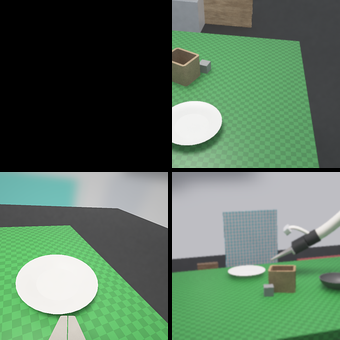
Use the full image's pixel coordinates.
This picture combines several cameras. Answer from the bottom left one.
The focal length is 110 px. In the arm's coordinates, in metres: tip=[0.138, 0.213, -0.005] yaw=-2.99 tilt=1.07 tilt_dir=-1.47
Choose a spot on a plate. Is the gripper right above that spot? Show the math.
Plate: pixel (57, 284)
Where the gripper would land if it went straight down: (63, 338)
Error right in the image: about -0.019 m
Error up in the image: about 0.097 m
Image right, in the arm's axes = (cos(yaw), sin(yaw)) = (cos(-2.99), sin(-2.99)) = (-0.989, -0.151)
Image up, in the arm's axes = (-sin(yaw), cos(yaw)) = (0.151, -0.989)
Move = error right * image right + error up * image up = -0.019 * (-0.989, -0.151) + 0.097 * (0.151, -0.989) = (0.033, -0.093) m
Goal = tip + move = (0.138, 0.213) + (0.033, -0.093) = (0.171, 0.120) m
Distance to move = sqrt(0.033^2 + (-0.093)^2) = 0.099 m
Lined up (within 0.02 m)? 0.099 >= 0.02, so no
